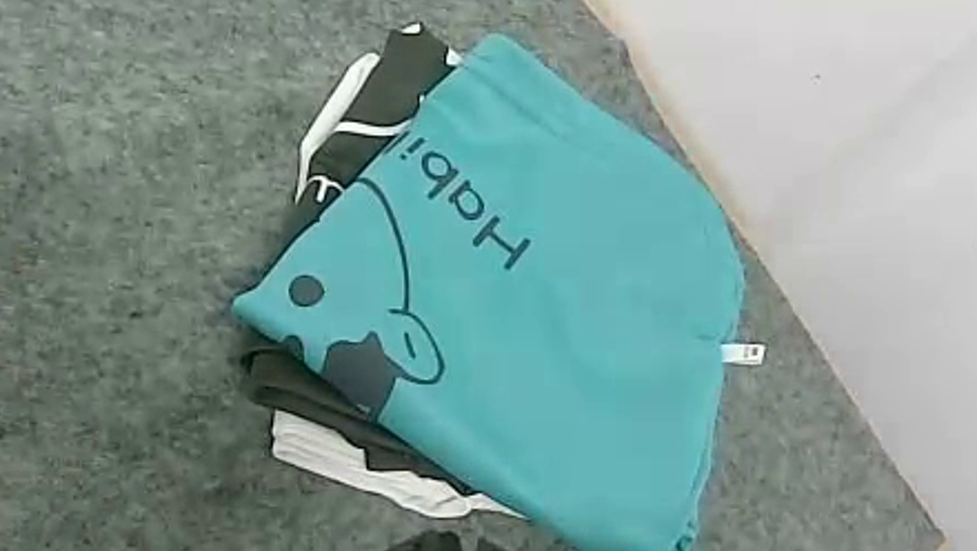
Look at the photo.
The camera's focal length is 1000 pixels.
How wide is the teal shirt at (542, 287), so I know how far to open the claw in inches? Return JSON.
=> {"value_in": 5.5}
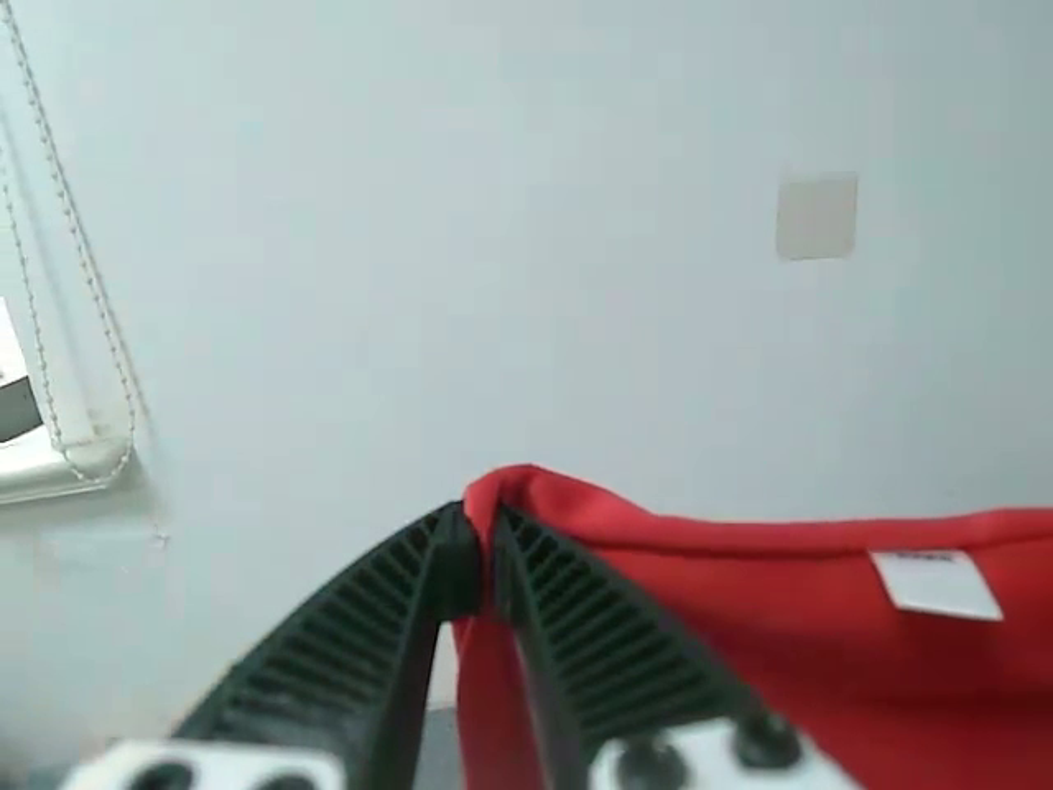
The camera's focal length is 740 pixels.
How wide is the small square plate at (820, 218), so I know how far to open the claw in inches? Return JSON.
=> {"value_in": 2.3}
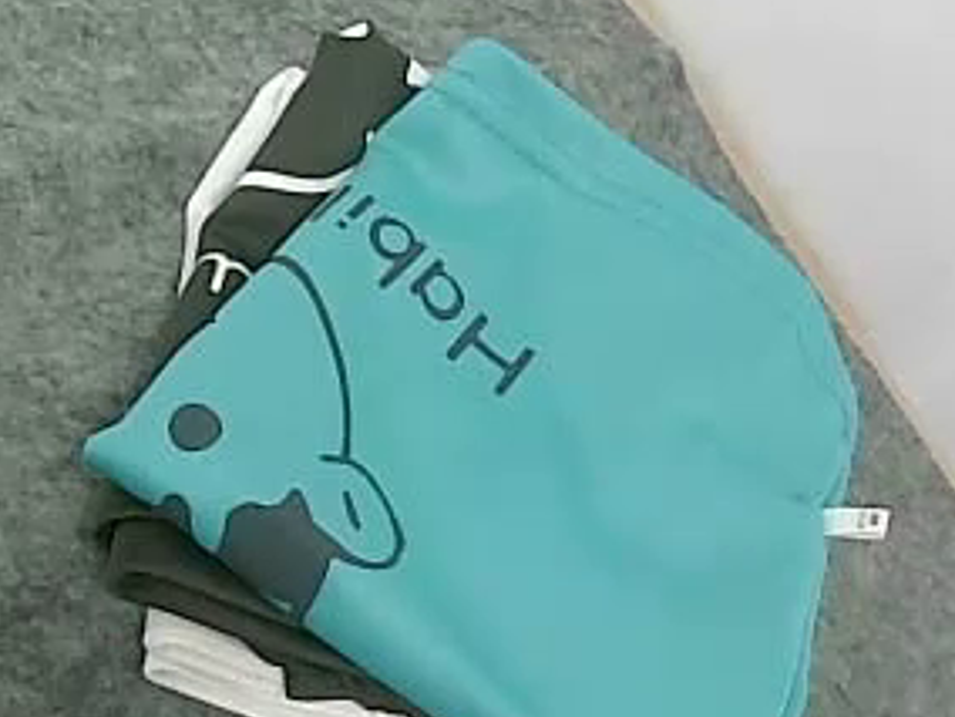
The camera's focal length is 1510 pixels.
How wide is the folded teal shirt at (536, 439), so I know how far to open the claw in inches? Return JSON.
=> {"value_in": 5.5}
